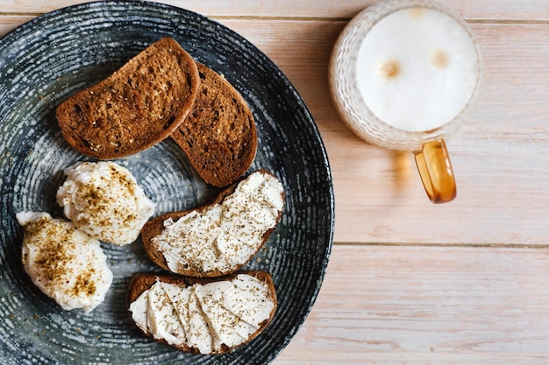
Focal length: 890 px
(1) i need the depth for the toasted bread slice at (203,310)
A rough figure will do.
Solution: 59 cm
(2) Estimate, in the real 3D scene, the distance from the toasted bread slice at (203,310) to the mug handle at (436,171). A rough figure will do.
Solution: 18 cm
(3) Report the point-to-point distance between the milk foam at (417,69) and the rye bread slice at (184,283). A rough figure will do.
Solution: 21 cm
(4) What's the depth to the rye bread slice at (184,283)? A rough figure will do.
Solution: 60 cm
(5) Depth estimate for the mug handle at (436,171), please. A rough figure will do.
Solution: 57 cm
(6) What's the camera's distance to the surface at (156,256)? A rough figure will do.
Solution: 60 cm
